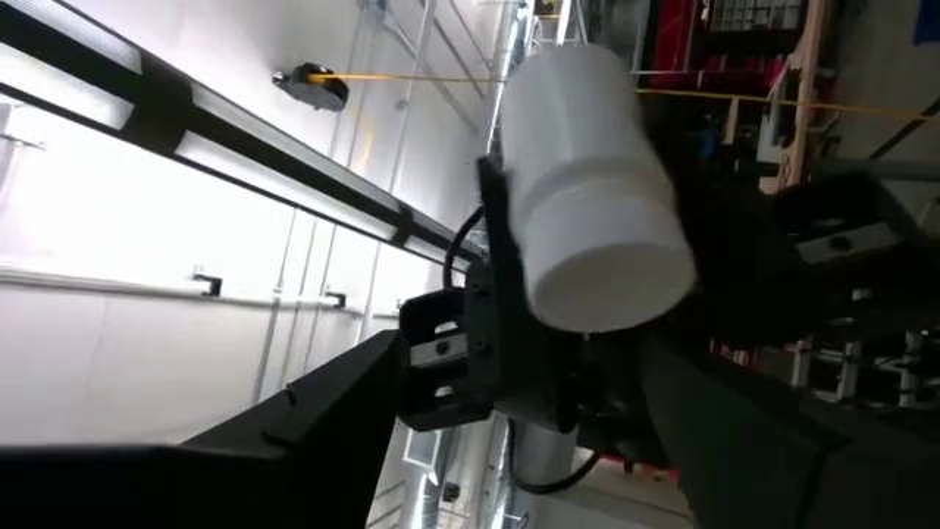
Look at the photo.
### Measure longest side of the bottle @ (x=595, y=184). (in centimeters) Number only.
7.3

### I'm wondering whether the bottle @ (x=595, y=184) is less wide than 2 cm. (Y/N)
N

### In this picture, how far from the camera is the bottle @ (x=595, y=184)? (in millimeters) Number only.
96

